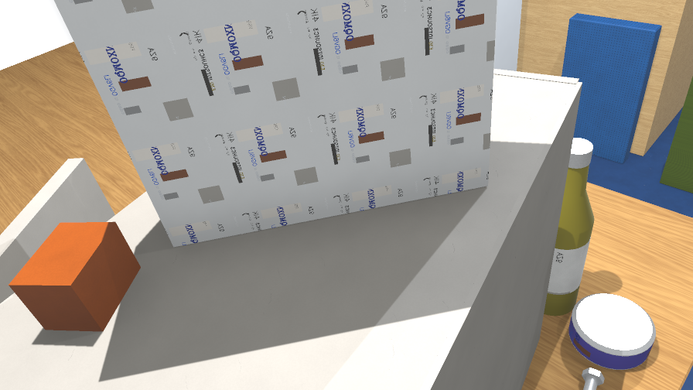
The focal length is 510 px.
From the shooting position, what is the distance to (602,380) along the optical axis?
543 mm

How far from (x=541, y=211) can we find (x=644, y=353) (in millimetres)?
291

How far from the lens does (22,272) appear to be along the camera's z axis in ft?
0.84

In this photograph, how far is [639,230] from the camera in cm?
71.5

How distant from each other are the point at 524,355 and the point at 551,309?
14.3 cm

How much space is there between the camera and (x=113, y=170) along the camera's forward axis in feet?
3.39

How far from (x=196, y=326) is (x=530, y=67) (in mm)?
2431

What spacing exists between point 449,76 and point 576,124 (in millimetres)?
2253

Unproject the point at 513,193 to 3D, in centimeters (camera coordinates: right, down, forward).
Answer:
(10.1, -0.1, 30.7)

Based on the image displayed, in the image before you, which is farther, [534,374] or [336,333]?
[534,374]

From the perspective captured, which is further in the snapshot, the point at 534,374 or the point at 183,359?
the point at 534,374

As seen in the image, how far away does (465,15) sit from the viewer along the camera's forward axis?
24.7 cm

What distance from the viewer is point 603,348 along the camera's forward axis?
0.55 metres

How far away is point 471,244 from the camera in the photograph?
0.28 m

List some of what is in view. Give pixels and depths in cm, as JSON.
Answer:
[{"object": "block", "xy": [77, 276], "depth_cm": 24.9}, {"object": "can", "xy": [612, 331], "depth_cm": 56.0}]

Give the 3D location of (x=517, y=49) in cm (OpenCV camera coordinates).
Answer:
(72.2, -61.4, 215.4)

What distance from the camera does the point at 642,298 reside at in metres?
0.63

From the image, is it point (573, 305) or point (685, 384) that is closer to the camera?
point (573, 305)
